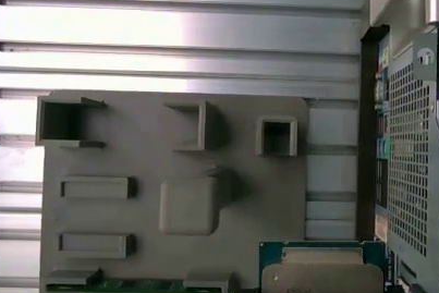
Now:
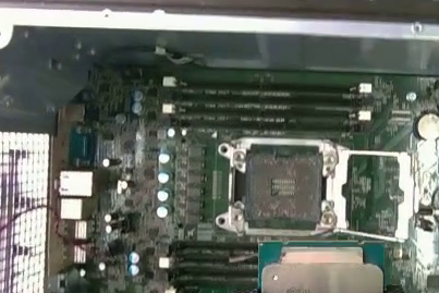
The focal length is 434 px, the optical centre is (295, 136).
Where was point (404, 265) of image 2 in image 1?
out of view
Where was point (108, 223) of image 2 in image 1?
hidden
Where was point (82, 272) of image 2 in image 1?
hidden
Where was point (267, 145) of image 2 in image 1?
out of view
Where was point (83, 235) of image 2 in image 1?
hidden
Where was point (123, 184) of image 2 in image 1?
hidden
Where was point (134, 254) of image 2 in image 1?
out of view
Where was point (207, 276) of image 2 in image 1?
out of view
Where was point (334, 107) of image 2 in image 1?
out of view
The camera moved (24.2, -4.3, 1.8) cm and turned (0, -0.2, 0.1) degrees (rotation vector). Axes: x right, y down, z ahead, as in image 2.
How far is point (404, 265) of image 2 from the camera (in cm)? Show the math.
Match in image 1: out of view, so can't triangulate
Estimated depth ≈ 34.1 cm
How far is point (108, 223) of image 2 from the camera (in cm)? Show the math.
Match in image 1: hidden, so can't triangulate
Estimated depth ≈ 33.2 cm
